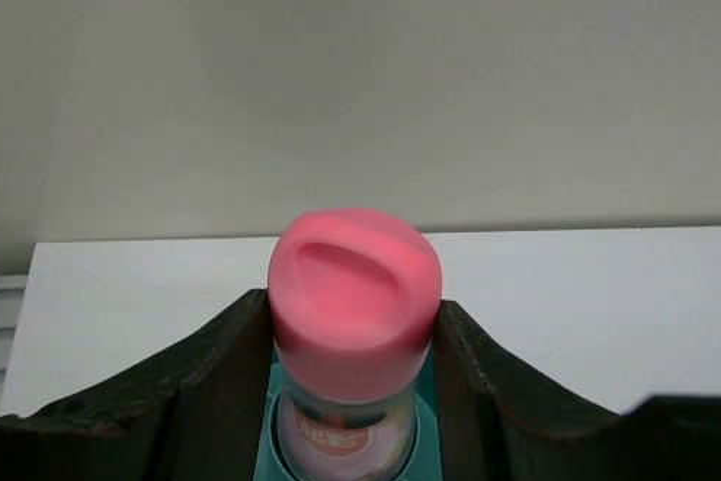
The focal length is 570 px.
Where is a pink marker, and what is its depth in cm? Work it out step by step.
Location: (353, 275)
Opposite edges: (278, 353), (425, 353)
Size in pixels = 425 − 278 = 147 px
Actual size ≈ 3.8 cm
Depth = focal length × actual size / size in pixels = 570 × 3.8 / 147 = 14.7 cm
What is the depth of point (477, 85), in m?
0.326
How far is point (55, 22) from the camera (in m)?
0.260
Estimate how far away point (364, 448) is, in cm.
18.5
